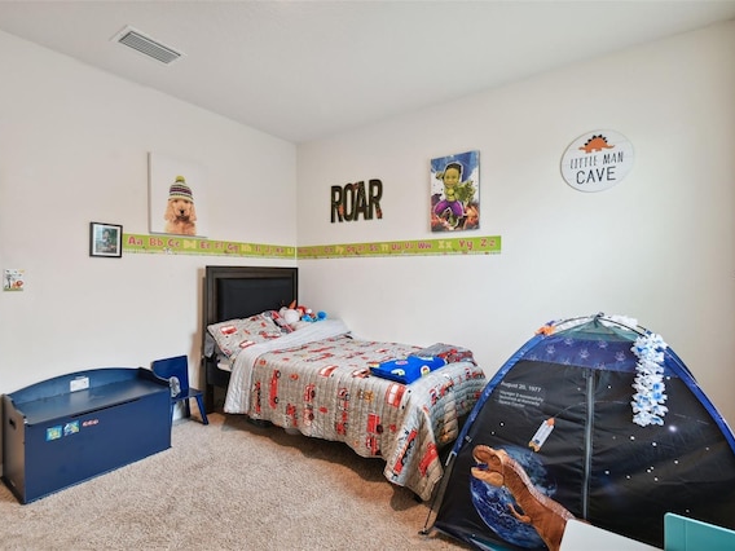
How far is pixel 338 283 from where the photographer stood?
3.78 metres

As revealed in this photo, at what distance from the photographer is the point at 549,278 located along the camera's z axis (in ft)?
8.87

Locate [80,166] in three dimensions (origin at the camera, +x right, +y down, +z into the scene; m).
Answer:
(-1.88, -0.72, 2.51)

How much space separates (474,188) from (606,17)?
1.24m

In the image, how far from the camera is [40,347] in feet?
7.63

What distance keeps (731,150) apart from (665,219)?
46 cm

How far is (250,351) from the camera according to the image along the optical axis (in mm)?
2913

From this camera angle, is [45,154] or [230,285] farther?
[230,285]

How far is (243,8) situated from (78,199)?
161 cm

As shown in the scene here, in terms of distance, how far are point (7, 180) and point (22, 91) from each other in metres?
0.55

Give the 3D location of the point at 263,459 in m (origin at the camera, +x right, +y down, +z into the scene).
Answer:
(-0.66, 1.16, 2.42)

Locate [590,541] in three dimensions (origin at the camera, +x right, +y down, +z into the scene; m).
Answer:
(0.75, 0.89, 1.29)

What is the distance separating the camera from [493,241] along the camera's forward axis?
2.93 meters

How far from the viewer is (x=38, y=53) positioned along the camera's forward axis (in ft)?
7.62

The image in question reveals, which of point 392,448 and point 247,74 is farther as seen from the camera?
point 247,74

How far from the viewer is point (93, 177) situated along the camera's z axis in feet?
8.44

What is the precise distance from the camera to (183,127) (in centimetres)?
309

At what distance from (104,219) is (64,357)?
94 centimetres

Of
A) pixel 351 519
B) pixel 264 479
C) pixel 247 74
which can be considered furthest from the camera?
pixel 247 74

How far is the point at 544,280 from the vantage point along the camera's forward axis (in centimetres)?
272

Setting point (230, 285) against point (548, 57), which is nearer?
point (548, 57)

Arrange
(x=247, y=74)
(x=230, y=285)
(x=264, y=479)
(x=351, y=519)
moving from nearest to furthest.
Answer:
(x=351, y=519), (x=264, y=479), (x=247, y=74), (x=230, y=285)

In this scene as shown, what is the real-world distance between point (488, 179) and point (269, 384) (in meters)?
2.23
